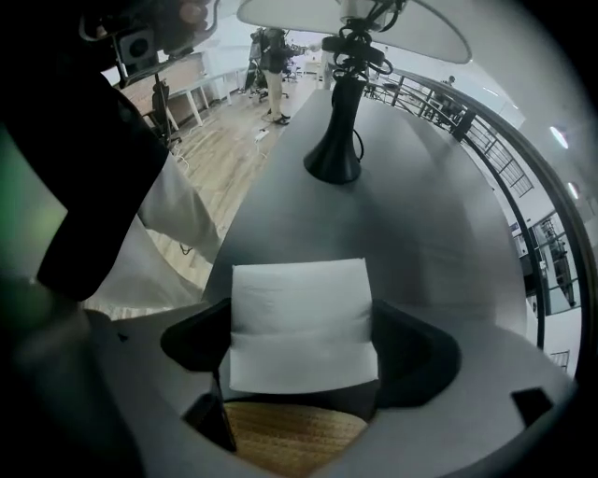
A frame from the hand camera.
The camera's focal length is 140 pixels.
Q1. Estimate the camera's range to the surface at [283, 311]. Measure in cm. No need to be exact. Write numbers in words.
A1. Eight centimetres

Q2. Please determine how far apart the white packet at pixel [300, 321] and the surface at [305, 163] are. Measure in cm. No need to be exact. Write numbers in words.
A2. Twenty-three centimetres

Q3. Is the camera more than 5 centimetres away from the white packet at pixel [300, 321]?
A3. Yes

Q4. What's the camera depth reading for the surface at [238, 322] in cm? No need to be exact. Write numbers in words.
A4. Eight centimetres

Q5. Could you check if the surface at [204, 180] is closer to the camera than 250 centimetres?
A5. Yes

